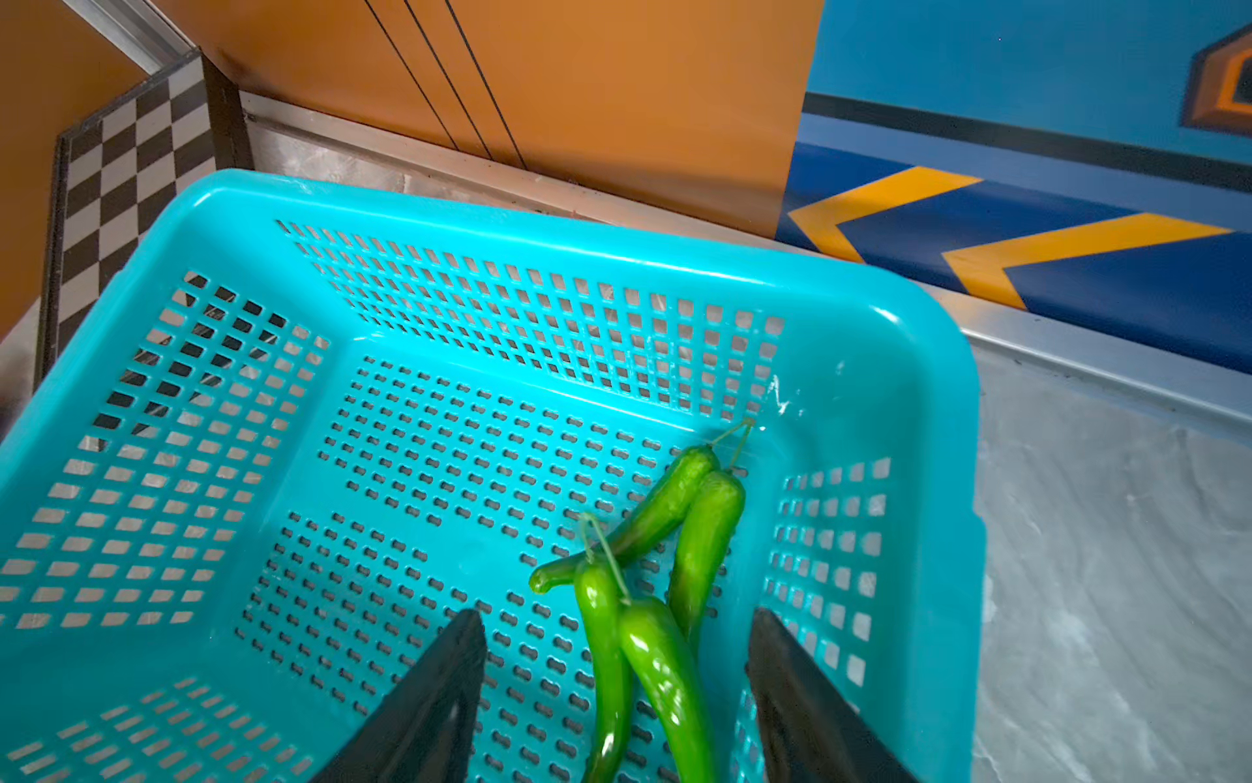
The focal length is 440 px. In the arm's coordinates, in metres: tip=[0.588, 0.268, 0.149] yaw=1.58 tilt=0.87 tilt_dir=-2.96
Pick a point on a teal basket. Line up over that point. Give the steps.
Teal basket: at (336, 412)
Where the gripper would land: (662, 606)
Error right in the image ≈ -0.209 m
Error up in the image ≈ 0.101 m
Image right, in the arm's axes = (cos(yaw), sin(yaw)) = (cos(1.58), sin(1.58)) = (-0.009, 1.000)
Image up, in the arm's axes = (-sin(yaw), cos(yaw)) = (-1.000, -0.009)
Move = error right · image right + error up · image up = -0.209 · (-0.009, 1.000) + 0.101 · (-1.000, -0.009) = (-0.099, -0.210) m
Target = tip + move = (0.588, 0.268) + (-0.099, -0.210) = (0.489, 0.058) m
Length of the move = √((-0.099)² + (-0.210)²) = 0.232 m
Lined up before the move (within 0.02 m)? 0.232 ≥ 0.02, so no
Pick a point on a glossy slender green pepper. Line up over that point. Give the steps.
Glossy slender green pepper: at (654, 645)
Where the gripper would land: (662, 606)
Error right in the image ≈ -0.003 m
Error up in the image ≈ -0.013 m
Image right, in the arm's axes = (cos(yaw), sin(yaw)) = (cos(1.58), sin(1.58)) = (-0.009, 1.000)
Image up, in the arm's axes = (-sin(yaw), cos(yaw)) = (-1.000, -0.009)
Move = error right · image right + error up · image up = -0.003 · (-0.009, 1.000) + (-0.013) · (-1.000, -0.009) = (0.013, -0.003) m
Target = tip + move = (0.588, 0.268) + (0.013, -0.003) = (0.601, 0.265) m
Length of the move = √(0.013² + (-0.003)²) = 0.013 m
Lined up before the move (within 0.02 m)? 0.013 < 0.02, so yes
